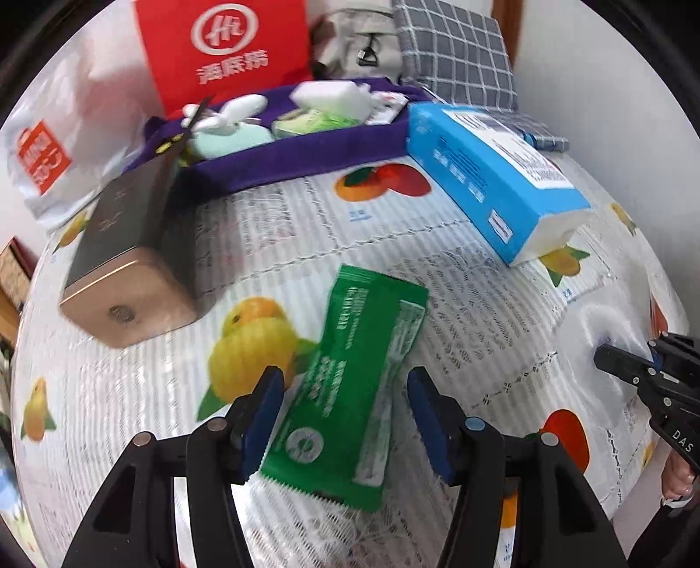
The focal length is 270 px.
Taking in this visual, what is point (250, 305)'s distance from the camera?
153 mm

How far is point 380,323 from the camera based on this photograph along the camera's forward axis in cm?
13.7

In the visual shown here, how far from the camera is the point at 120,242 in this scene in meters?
0.100

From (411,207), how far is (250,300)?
0.135 metres

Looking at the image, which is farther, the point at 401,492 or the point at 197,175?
the point at 197,175

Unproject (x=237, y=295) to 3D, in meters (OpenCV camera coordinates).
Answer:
(-0.066, -0.005, 0.156)

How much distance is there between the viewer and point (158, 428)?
4.43 inches

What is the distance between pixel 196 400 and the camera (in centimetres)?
12.3

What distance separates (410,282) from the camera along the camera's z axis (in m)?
0.155

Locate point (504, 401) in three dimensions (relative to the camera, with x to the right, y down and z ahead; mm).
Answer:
(86, 53, 120)

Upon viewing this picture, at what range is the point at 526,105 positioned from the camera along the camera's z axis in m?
0.408

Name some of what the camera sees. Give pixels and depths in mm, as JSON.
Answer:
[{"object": "green flat sachet", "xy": [355, 385], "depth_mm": 124}, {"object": "white sponge", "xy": [333, 98], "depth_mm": 210}, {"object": "purple fabric tray", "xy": [306, 149], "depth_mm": 196}, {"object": "mint plush", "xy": [228, 138], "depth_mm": 189}]

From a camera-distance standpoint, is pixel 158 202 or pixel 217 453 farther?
pixel 158 202

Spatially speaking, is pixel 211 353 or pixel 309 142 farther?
pixel 309 142

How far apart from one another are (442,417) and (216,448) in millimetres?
71

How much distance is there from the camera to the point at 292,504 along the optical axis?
9.8cm

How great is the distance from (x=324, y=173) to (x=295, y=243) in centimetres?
8.5
